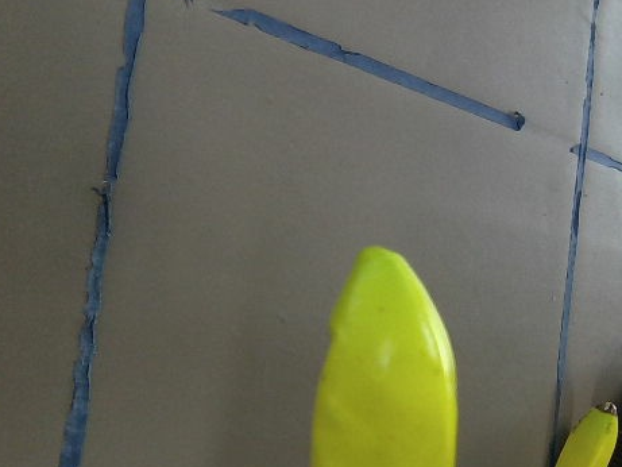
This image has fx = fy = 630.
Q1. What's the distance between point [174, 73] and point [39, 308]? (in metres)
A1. 0.132 metres

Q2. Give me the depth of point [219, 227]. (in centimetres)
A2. 34.3 centimetres

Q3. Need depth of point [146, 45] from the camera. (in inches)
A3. 12.6 inches

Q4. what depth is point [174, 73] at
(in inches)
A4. 12.9 inches

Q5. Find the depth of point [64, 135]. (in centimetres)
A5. 29.9 centimetres

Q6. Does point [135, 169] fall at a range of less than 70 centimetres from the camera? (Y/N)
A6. Y

